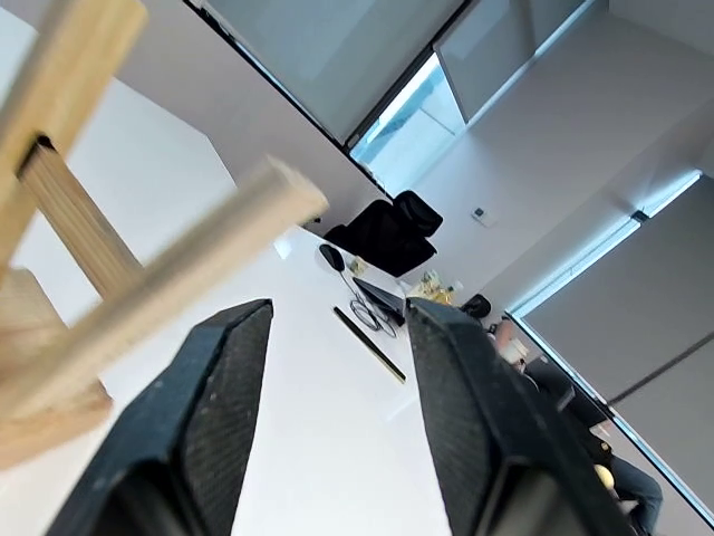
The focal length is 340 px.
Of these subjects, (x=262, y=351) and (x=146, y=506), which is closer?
(x=146, y=506)

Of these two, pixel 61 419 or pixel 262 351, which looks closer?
pixel 262 351

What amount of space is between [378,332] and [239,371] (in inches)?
26.51

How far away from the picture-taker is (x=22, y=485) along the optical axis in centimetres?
17.6

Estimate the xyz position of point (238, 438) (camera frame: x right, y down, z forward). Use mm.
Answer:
(-25, 33, 74)

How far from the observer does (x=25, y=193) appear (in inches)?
6.14

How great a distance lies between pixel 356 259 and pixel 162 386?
896 millimetres

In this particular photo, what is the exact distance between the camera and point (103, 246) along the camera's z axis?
147mm

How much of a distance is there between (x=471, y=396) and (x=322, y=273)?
700 millimetres

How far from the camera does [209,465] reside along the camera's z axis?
6.1 centimetres

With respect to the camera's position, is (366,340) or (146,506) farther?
(366,340)

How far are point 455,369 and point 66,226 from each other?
172mm

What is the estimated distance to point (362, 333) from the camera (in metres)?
0.664

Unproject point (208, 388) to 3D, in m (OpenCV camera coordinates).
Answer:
(-0.026, 0.018, 0.061)

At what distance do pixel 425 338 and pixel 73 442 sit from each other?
0.241 m

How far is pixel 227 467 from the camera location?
0.069 meters

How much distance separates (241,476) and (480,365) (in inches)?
2.30

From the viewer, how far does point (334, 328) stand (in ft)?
1.919

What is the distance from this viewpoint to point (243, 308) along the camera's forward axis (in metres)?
0.090

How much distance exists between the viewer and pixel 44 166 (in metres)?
0.148

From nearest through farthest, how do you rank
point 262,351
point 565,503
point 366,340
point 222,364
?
1. point 565,503
2. point 222,364
3. point 262,351
4. point 366,340

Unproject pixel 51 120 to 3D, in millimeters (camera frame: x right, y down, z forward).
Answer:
(-131, -73, 147)

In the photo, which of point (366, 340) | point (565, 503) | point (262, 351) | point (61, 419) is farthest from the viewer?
point (366, 340)
